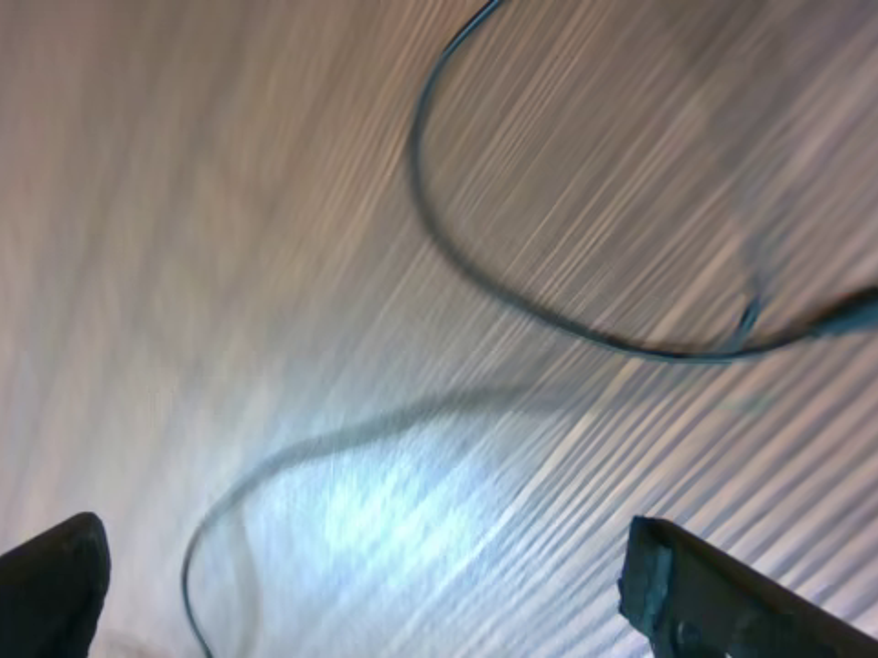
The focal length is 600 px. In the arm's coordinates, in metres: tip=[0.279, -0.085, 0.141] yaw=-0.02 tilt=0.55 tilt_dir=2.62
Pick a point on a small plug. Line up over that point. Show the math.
Small plug: at (875, 304)
Going straight down, the gripper lands at: (566, 359)
Offset right in the image ≈ 0.090 m
Offset up in the image ≈ 0.028 m
Image right, in the arm's axes = (cos(yaw), sin(yaw)) = (cos(-0.02), sin(-0.02)) = (1.000, -0.020)
Image up, in the arm's axes = (-sin(yaw), cos(yaw)) = (0.020, 1.000)
Move = offset right · image right + offset up · image up = 0.090 · (1.000, -0.020) + 0.028 · (0.020, 1.000) = (0.091, 0.026) m
New position = tip + move = (0.279, -0.085) + (0.091, 0.026) = (0.370, -0.059) m
Length of the move = √(0.091² + 0.026²) = 0.095 m
Already lined up (within 0.02 m)? 0.095 ≥ 0.02, so no
